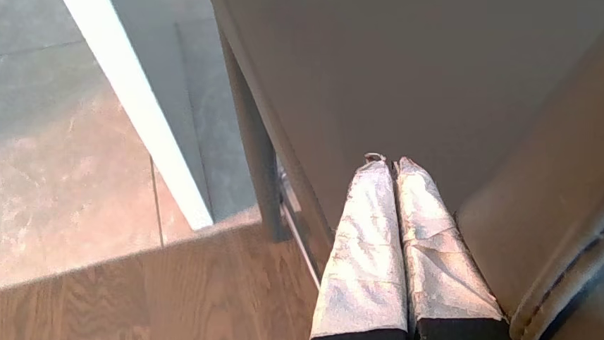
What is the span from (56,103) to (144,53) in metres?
0.598

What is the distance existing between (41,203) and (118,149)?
0.587ft

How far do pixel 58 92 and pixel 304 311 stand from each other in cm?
78.3

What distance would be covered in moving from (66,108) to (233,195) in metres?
0.464

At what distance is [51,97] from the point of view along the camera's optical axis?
1126 millimetres

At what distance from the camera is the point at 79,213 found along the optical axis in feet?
3.106

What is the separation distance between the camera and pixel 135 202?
0.956 metres

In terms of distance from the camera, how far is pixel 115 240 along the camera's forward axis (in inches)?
35.84

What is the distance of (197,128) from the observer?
3.458ft

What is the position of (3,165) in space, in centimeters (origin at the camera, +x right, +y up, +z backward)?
(-61.6, 0.7, -102.1)

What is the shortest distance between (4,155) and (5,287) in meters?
0.310

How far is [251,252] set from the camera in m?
0.881

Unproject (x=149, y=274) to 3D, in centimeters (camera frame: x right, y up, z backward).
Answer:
(-27.9, -19.5, -86.8)

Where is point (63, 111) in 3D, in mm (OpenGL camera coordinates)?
(-534, 129, -1102)

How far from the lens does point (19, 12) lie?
130.4cm

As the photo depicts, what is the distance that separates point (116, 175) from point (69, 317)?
0.977 feet

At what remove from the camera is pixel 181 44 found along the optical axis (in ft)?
3.963

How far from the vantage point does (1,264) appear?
0.892 m
